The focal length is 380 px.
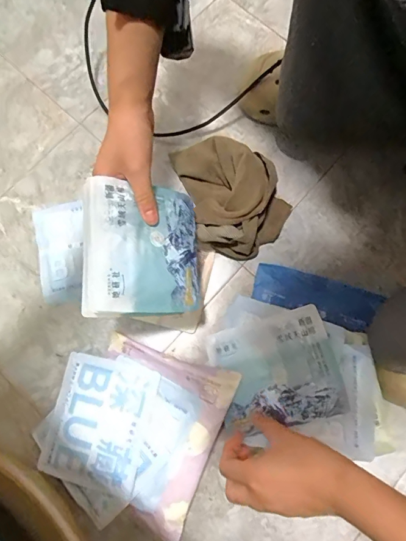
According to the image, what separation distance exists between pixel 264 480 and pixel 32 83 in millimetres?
578

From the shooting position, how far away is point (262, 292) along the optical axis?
0.470 metres

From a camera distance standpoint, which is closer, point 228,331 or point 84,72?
point 228,331

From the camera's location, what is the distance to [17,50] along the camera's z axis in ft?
1.790

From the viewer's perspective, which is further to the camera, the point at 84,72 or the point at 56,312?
the point at 84,72

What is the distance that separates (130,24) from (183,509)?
473 mm

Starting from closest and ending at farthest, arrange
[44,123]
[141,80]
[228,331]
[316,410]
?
[141,80], [316,410], [228,331], [44,123]

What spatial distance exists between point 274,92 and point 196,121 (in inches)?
4.36

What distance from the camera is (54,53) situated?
0.556 meters

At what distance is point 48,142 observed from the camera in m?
0.529

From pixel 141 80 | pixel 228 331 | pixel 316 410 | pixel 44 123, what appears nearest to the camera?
pixel 141 80

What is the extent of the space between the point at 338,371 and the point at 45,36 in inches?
23.73

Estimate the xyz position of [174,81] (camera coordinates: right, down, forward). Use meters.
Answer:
(-0.040, -0.269, 0.548)

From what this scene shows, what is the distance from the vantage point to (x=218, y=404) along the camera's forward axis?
414 mm

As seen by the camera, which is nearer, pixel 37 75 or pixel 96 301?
pixel 96 301

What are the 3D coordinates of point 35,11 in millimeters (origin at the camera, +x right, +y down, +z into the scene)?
(-251, -387, 575)

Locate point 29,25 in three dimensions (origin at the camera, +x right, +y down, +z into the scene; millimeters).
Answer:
(-255, -360, 567)

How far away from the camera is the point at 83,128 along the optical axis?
53.3cm

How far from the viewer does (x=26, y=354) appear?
1.555 feet

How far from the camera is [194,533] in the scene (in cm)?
43.3

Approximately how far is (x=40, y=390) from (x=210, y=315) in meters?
0.225

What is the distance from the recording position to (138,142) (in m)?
0.368

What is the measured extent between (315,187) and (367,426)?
11.70 inches
